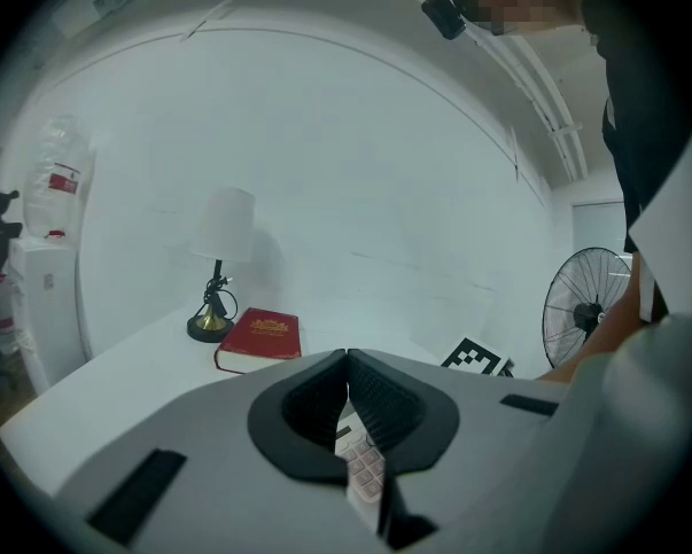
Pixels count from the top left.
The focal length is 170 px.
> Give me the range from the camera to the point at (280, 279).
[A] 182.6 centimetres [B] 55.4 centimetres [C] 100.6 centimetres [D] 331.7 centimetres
[B]
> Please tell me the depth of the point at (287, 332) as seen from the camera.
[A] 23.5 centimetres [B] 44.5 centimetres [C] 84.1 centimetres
[B]
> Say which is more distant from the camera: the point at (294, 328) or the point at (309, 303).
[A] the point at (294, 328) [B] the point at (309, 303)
[B]
